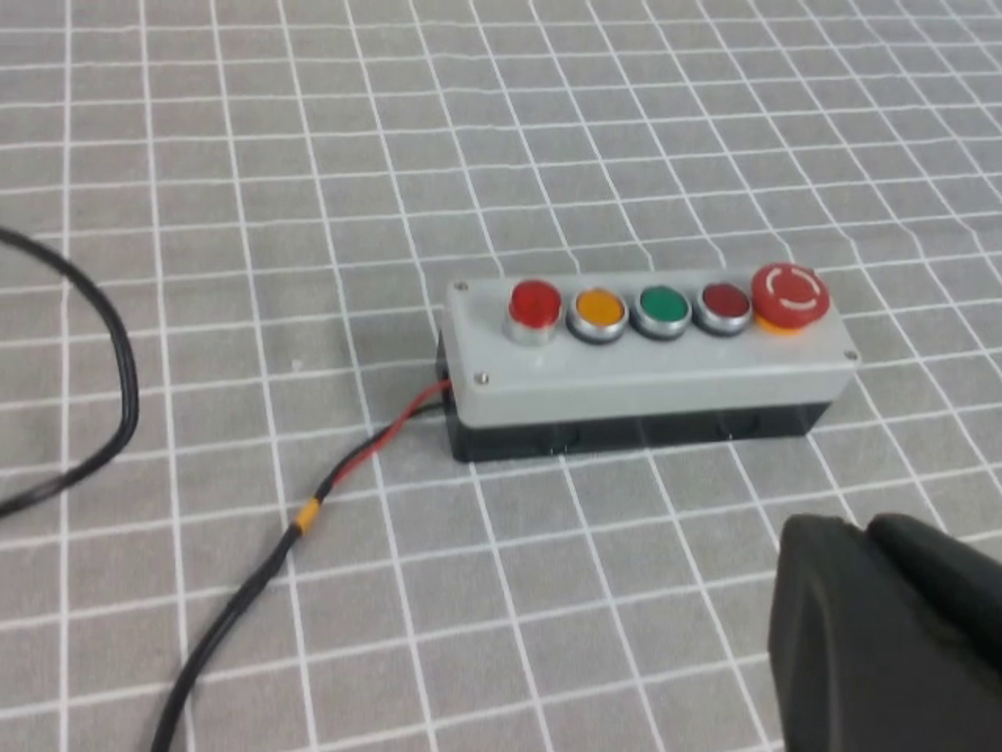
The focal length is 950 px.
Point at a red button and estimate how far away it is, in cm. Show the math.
Pixel: (791, 296)
Edges: (753, 296), (828, 296)
Size in pixels = 828 - 753 = 75 px
Real size ≈ 3.7 cm
Distance from the camera = focal length · real size / size in pixels = 950 · 3.7 / 75 = 46.9 cm
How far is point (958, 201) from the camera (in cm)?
66.2
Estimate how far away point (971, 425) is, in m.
0.541
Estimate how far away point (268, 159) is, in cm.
60.1
